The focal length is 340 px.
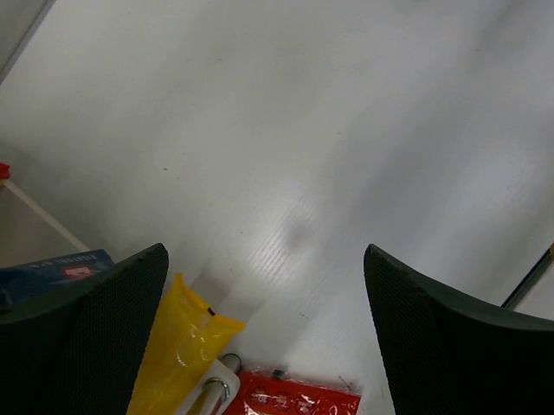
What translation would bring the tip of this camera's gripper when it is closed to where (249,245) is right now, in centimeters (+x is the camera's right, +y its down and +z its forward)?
(-2.8, 2.7, 27.5)

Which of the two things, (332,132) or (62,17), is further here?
(62,17)

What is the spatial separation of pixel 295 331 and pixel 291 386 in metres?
0.063

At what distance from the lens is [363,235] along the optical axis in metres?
0.406

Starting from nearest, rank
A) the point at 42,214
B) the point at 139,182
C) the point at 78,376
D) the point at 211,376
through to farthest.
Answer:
the point at 78,376 → the point at 211,376 → the point at 42,214 → the point at 139,182

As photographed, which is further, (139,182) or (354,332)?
(139,182)

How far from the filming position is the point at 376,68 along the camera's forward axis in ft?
1.336

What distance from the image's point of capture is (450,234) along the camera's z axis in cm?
39.3

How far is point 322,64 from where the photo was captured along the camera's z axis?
41.6cm

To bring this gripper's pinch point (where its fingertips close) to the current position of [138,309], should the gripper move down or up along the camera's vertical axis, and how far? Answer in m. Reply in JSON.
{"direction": "down", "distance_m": 0.018}

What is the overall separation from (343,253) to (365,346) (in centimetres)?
11.4

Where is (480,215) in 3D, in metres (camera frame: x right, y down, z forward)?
(0.235, 0.006, 0.389)

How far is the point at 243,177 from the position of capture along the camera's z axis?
42.7 cm

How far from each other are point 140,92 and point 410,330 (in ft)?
1.497

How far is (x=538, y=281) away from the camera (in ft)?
1.237

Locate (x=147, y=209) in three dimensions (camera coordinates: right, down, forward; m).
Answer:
(-0.169, -0.001, 0.444)

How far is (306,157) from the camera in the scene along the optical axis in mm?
417

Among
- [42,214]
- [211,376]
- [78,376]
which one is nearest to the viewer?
[78,376]

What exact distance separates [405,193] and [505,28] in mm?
220

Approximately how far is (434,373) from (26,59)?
1.989ft

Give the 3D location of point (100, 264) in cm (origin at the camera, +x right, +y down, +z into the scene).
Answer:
(-18.0, 5.5, 34.5)

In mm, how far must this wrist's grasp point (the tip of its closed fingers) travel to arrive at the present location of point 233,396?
277

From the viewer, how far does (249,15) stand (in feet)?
1.409

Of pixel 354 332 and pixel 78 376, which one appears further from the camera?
pixel 354 332

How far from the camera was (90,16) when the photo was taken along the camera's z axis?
0.460 m

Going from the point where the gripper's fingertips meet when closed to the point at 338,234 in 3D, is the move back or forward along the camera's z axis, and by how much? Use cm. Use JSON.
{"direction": "forward", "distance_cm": 26.1}

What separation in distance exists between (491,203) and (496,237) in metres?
0.039
